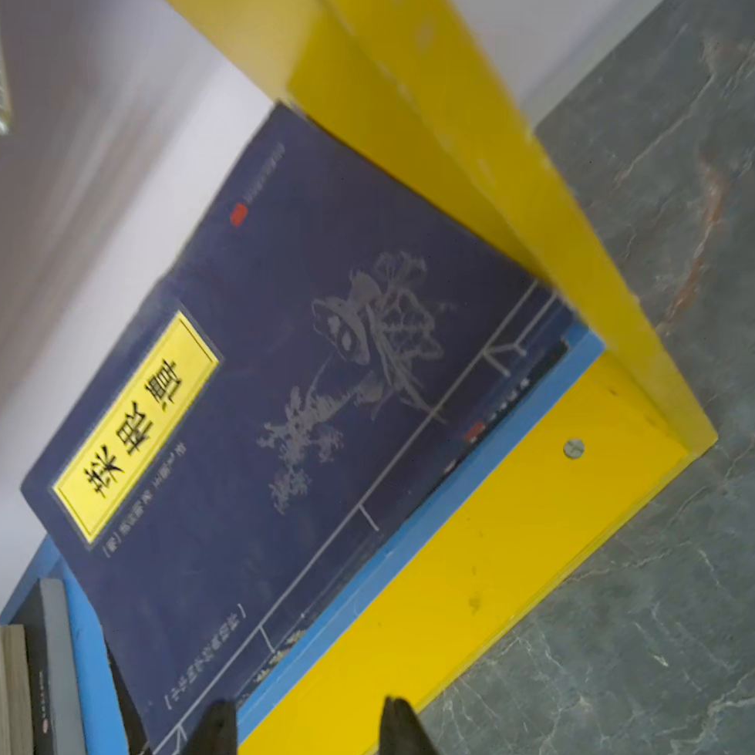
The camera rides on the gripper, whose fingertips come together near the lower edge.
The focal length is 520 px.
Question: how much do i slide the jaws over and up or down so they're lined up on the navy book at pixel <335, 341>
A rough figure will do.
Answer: 1 centimetre right, 4 centimetres up.

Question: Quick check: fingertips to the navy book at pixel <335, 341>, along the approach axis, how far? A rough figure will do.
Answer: Roughly 9 centimetres.

